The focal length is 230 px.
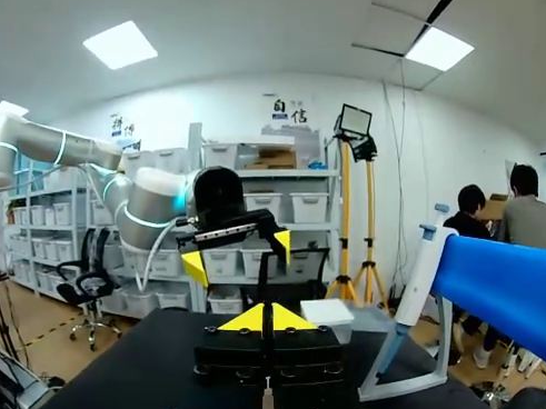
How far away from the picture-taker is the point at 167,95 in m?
2.386

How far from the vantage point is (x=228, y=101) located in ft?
7.779

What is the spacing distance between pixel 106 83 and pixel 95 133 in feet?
2.345

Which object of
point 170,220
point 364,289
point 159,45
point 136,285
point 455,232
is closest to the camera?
point 455,232

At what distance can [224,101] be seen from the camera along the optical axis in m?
2.372

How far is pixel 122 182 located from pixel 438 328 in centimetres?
246.6

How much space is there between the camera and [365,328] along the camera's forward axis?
1.434 ft

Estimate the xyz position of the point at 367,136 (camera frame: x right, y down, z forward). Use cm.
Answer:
(75.4, -55.8, 172.5)

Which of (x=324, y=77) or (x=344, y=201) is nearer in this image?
(x=344, y=201)

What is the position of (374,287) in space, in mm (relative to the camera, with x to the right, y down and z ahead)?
(1080, 861, 2216)

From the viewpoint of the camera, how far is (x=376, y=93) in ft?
7.800

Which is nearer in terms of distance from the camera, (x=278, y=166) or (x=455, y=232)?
(x=455, y=232)

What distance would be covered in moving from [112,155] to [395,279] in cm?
267.9

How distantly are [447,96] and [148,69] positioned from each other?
3.761 metres

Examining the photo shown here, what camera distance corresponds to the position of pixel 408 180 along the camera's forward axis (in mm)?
2319

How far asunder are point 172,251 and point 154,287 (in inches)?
22.86

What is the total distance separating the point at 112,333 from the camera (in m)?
1.472

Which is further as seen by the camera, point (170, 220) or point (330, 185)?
point (330, 185)

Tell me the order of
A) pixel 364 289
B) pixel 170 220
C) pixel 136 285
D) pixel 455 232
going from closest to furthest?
pixel 455 232 → pixel 170 220 → pixel 136 285 → pixel 364 289

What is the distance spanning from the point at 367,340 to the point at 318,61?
252.3cm

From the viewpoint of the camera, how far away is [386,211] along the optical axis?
2290 millimetres

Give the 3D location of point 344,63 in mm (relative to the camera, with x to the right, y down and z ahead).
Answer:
(766, -1534, 2132)

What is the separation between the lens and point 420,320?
175.1cm
